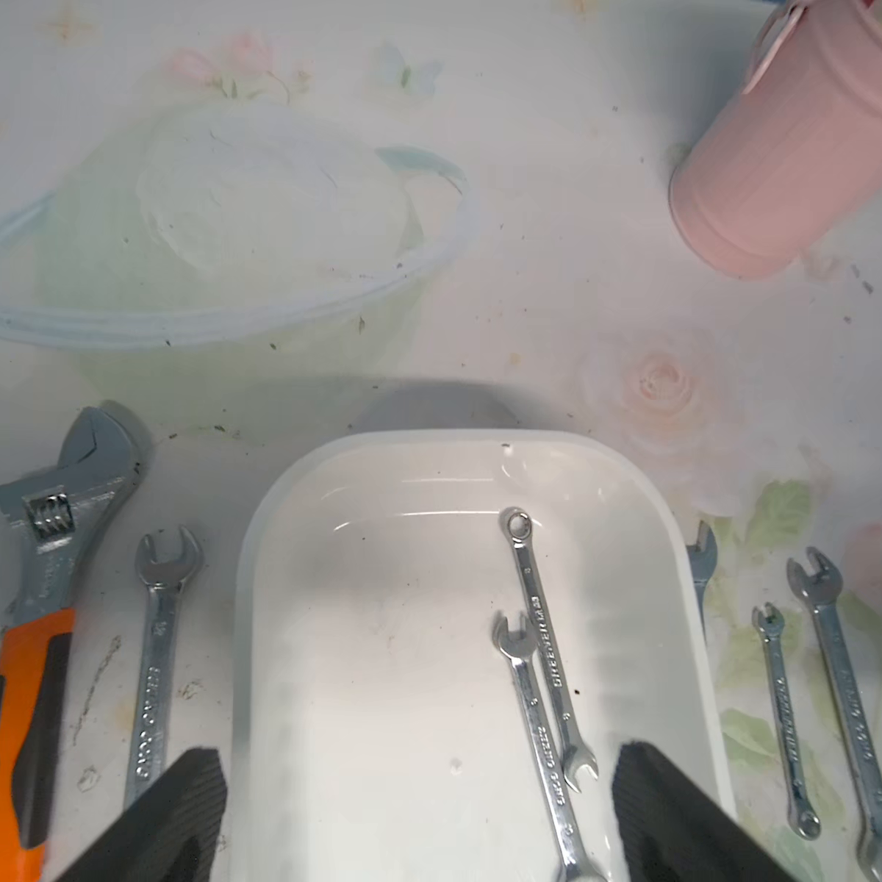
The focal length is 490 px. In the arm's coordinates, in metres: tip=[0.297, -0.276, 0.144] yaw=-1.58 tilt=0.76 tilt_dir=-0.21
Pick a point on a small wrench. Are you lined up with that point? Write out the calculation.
Small wrench: pixel (518, 644)
Where the gripper would land if lowered straight down: (363, 674)
Gap right in the image ≈ 0.072 m
Gap up in the image ≈ 0.011 m
Image right, in the arm's axes = (cos(yaw), sin(yaw)) = (cos(-1.58), sin(-1.58)) = (-0.009, -1.000)
Image up, in the arm's axes = (-sin(yaw), cos(yaw)) = (1.000, -0.009)
Move = gap right · image right + gap up · image up = 0.072 · (-0.009, -1.000) + 0.011 · (1.000, -0.009) = (0.010, -0.072) m
Target = tip + move = (0.297, -0.276) + (0.010, -0.072) = (0.307, -0.348) m
Length of the move = √(0.010² + (-0.072)²) = 0.073 m
Lined up (within 0.02 m)? 0.073 ≥ 0.02, so no
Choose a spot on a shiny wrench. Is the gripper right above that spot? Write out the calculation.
Shiny wrench: pixel (577, 758)
Where the gripper would land if lowered straight down: (363, 674)
Gap right in the image ≈ 0.098 m
Gap up in the image ≈ -0.036 m
Image right, in the arm's axes = (cos(yaw), sin(yaw)) = (cos(-1.58), sin(-1.58)) = (-0.009, -1.000)
Image up, in the arm's axes = (-sin(yaw), cos(yaw)) = (1.000, -0.009)
Move = gap right · image right + gap up · image up = 0.098 · (-0.009, -1.000) + (-0.036) · (1.000, -0.009) = (-0.037, -0.098) m
Target = tip + move = (0.297, -0.276) + (-0.037, -0.098) = (0.260, -0.374) m
Length of the move = √((-0.037)² + (-0.098)²) = 0.105 m
Lined up (within 0.02 m)? 0.105 ≥ 0.02, so no
